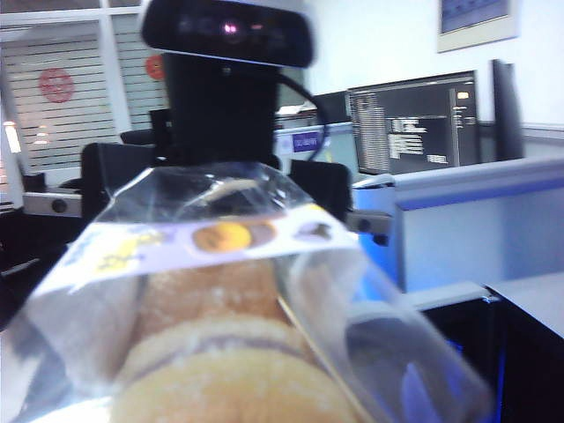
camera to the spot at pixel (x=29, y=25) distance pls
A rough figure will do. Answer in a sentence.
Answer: The range from the camera to the spot at pixel (x=29, y=25) is 2.8 m.
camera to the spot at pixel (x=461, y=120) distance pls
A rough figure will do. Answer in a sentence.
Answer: The range from the camera to the spot at pixel (x=461, y=120) is 1.2 m.
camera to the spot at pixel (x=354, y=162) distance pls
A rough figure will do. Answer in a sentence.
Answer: The range from the camera to the spot at pixel (x=354, y=162) is 1.8 m.
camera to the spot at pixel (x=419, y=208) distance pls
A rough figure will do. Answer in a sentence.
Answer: The range from the camera to the spot at pixel (x=419, y=208) is 0.6 m.
